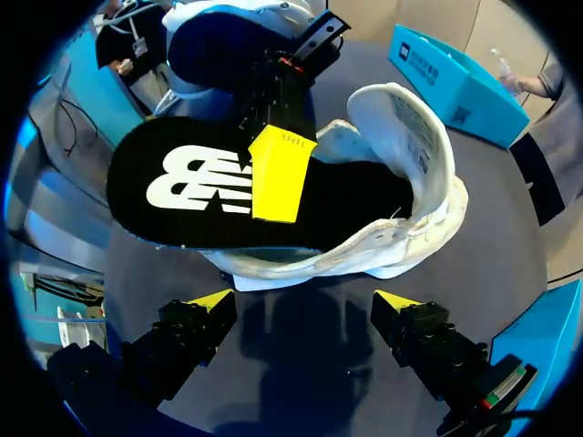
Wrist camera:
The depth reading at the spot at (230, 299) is 100 mm.
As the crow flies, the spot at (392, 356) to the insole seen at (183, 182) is 236 mm.
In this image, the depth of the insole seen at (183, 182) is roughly 62 mm.
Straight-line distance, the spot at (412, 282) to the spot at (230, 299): 188 mm.
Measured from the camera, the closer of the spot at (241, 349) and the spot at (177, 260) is the spot at (241, 349).
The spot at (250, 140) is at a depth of 82 mm.
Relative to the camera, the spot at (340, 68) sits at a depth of 352 mm.
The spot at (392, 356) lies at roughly 157 mm from the camera.
